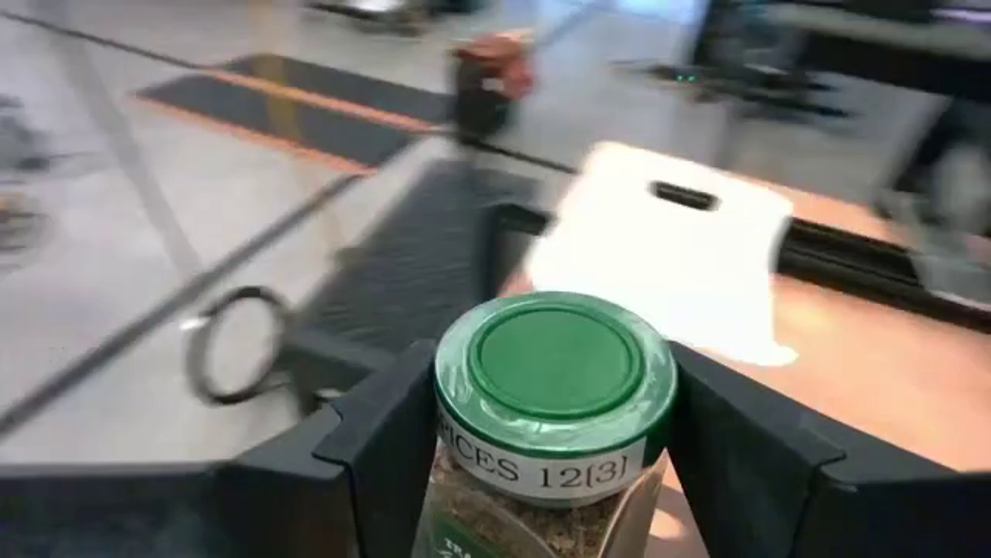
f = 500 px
Prompt: With the gripper opened to 0.08 m, will the green-lidded jar at column 555, row 380 fit between the fingers?
Response: Yes.

